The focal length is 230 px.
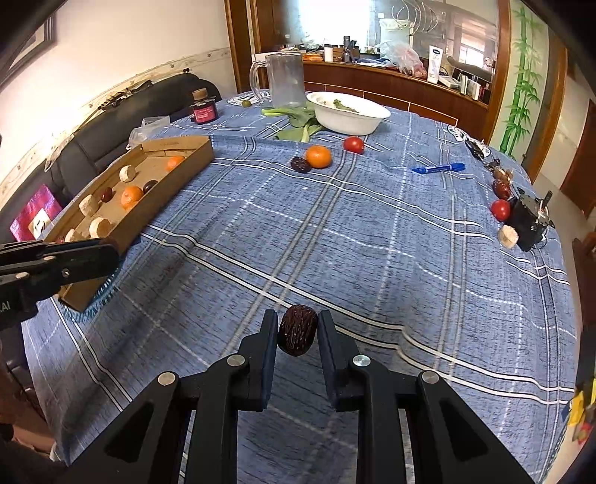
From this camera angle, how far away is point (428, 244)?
0.203 m

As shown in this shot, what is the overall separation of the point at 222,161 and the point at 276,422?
0.343 metres

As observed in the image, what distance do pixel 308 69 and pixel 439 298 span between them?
3.673ft

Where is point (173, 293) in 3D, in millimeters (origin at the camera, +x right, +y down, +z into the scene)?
(-110, 33, 185)

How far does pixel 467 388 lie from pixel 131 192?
41.9 cm

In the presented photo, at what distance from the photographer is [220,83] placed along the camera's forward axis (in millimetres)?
1229

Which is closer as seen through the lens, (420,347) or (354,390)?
(354,390)

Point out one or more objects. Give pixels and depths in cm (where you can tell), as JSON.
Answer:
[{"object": "blue pen", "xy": [440, 168], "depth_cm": 28.5}, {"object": "clear jug", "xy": [285, 79]}, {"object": "dark brown date", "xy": [297, 330], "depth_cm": 11.1}, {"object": "red-labelled jar", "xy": [204, 110], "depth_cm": 43.5}, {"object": "tomato", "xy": [353, 144], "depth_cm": 29.9}, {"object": "white bowl", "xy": [348, 112], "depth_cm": 29.3}]

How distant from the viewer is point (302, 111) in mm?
400

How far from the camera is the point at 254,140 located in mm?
324

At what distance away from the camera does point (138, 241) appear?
229 millimetres

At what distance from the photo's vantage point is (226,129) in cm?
41.3

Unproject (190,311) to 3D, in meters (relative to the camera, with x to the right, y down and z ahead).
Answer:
(-0.086, 0.046, 0.173)

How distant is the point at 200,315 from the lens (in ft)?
0.563

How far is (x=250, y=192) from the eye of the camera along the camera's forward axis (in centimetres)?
25.7

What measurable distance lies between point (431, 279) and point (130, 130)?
139.4cm

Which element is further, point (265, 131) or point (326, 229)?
point (265, 131)

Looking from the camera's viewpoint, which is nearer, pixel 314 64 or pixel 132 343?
pixel 132 343
